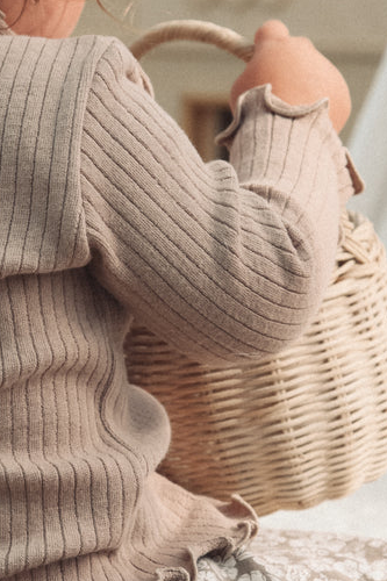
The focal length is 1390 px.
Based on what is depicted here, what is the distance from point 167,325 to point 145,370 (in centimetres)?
14

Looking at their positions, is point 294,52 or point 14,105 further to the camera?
point 294,52

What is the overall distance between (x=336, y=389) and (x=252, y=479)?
0.09 metres

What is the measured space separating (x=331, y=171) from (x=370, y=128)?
1359mm

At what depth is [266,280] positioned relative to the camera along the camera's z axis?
778 mm

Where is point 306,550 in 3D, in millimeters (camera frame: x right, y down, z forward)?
(75, 173, 915)

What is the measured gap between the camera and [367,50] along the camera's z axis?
6.60 meters

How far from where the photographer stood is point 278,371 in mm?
918

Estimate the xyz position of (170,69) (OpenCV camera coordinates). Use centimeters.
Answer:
(-11, -105, 671)

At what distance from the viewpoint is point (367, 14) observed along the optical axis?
21.8ft

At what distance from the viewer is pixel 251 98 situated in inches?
34.5

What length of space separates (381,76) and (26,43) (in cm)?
149

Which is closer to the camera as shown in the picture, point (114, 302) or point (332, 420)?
point (114, 302)

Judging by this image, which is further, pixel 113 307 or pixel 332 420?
pixel 332 420

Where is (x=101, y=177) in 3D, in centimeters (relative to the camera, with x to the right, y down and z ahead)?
(-5, -6, 73)

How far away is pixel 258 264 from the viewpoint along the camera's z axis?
772 mm

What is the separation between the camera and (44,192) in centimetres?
73

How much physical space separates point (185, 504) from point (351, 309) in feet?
0.58

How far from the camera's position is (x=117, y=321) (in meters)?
0.80

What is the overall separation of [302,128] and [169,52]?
6.05m

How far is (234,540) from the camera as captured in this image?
858 millimetres
